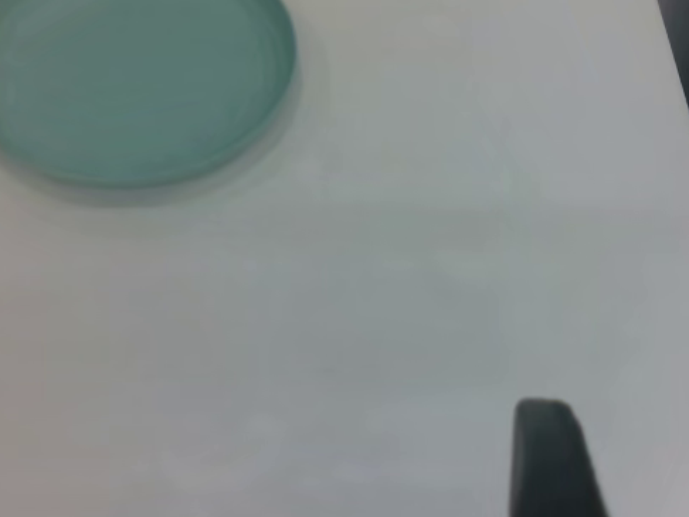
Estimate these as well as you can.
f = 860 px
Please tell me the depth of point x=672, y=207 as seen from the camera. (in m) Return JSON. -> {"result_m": 0.510}
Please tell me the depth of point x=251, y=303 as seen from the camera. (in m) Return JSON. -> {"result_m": 0.474}
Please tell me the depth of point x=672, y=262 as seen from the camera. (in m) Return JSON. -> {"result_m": 0.492}
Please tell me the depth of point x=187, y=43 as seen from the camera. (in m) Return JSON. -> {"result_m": 0.559}
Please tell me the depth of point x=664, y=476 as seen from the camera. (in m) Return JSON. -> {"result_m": 0.430}
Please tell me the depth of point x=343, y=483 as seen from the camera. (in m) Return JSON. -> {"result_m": 0.427}
